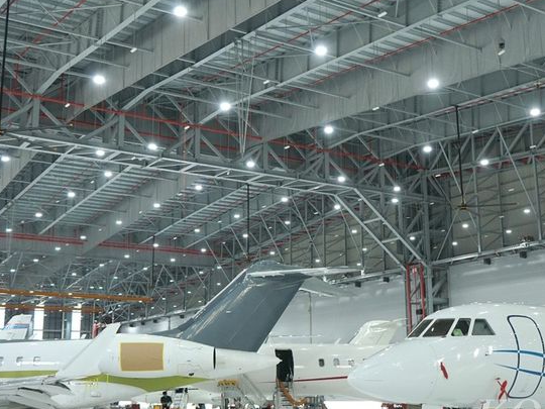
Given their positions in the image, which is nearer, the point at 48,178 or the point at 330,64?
the point at 330,64

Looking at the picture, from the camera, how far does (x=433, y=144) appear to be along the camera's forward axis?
37.4 meters

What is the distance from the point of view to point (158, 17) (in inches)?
925

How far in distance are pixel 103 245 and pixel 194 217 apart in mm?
6684

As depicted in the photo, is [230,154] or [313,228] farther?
[313,228]

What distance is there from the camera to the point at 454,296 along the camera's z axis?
124 feet

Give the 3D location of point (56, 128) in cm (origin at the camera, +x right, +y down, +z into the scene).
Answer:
(-761, -268, 2661)

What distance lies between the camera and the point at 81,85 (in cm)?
2771

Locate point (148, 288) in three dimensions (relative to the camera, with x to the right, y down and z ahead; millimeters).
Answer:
(-9877, 6716, 60391)

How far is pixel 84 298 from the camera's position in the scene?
172 feet

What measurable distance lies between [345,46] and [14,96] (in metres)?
11.9

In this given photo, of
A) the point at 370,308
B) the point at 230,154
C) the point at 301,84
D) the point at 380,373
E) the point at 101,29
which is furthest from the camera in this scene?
the point at 370,308

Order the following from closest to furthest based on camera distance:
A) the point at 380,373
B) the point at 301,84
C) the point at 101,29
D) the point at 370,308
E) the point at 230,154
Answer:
the point at 380,373 → the point at 101,29 → the point at 301,84 → the point at 230,154 → the point at 370,308

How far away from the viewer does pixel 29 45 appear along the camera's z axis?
22997mm

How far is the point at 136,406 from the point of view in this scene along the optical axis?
34.7m

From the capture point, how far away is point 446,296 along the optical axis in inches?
1501

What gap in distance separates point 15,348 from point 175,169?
8916 millimetres

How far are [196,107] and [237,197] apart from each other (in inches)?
519

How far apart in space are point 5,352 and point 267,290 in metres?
9.94

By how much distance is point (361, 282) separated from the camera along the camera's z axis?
145 ft

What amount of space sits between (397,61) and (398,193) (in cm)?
1134

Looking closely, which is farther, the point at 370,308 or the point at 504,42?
the point at 370,308

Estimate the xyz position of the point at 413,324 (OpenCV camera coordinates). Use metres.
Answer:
(7.33, 6.24, 38.26)
